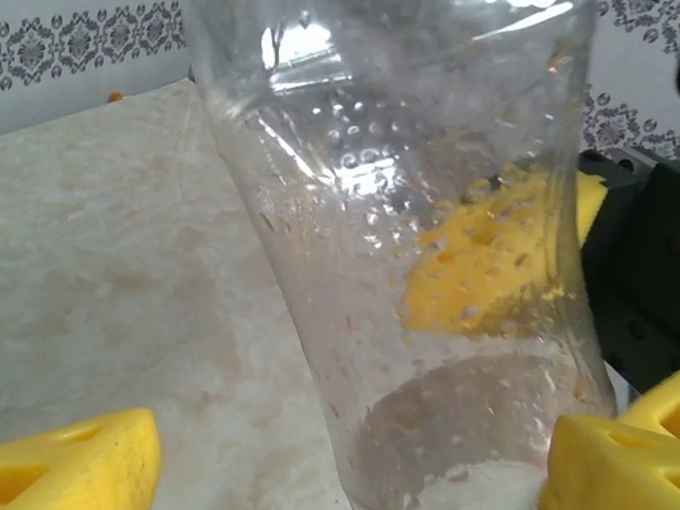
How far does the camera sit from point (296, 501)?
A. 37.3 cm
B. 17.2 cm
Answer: A
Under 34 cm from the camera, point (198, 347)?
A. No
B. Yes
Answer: A
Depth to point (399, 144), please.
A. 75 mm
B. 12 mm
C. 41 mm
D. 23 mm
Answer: A
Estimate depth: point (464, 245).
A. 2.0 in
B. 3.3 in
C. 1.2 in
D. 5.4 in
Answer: B
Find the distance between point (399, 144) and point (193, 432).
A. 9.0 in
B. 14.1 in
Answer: B
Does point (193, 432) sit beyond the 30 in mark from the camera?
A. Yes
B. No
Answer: B
